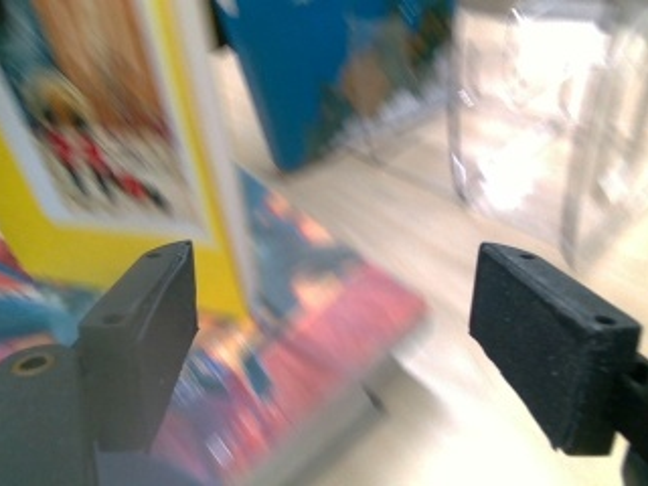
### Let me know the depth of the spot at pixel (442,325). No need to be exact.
Roughly 23cm from the viewpoint.

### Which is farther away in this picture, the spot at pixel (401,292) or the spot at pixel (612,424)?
The spot at pixel (401,292), I'd say.

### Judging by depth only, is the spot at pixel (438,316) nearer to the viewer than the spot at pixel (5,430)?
no

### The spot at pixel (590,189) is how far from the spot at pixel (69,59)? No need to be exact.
The distance is about 29cm.

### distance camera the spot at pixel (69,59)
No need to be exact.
It's 15cm away.

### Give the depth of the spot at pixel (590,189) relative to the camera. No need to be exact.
The camera is 28cm from the spot at pixel (590,189).

